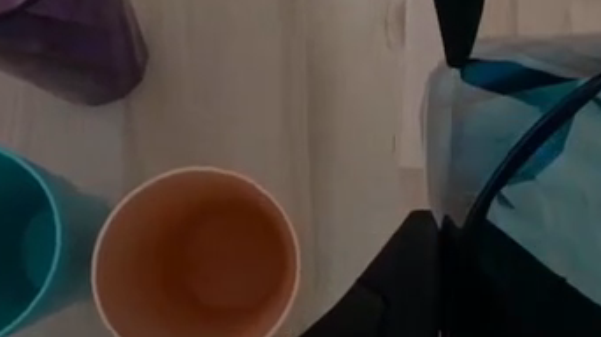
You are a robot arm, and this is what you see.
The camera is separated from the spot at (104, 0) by 25 centimetres.
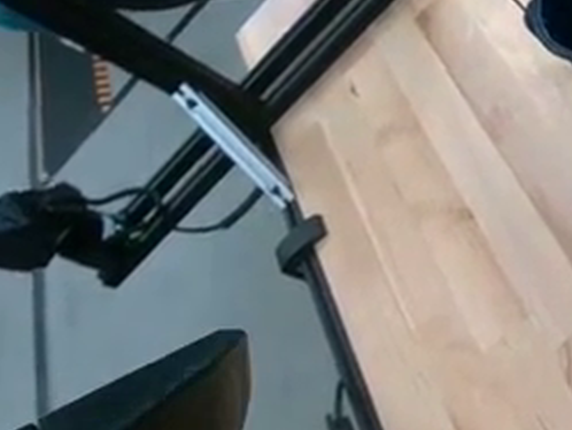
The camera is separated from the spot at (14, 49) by 451 centimetres.
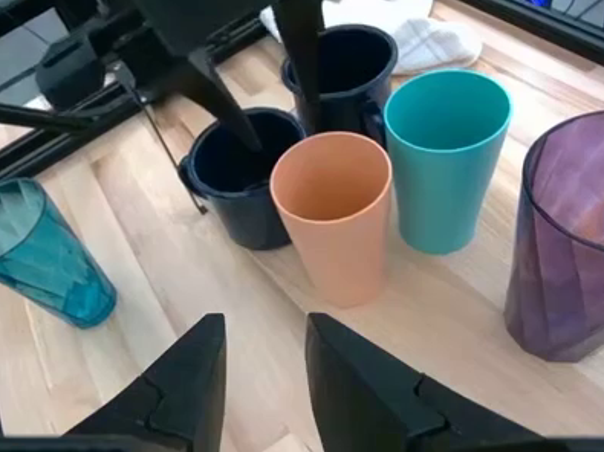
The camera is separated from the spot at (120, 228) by 57 centimetres.
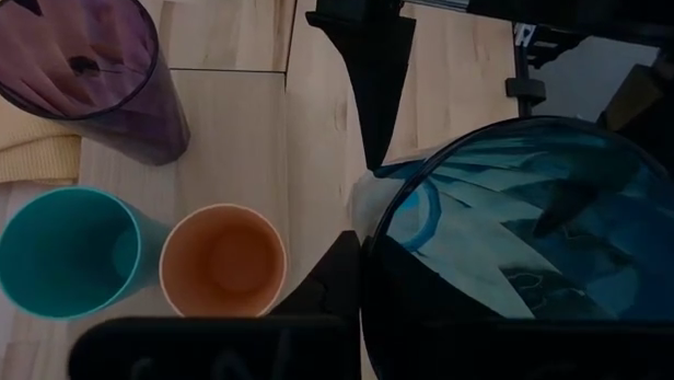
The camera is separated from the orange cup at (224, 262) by 33 centimetres.
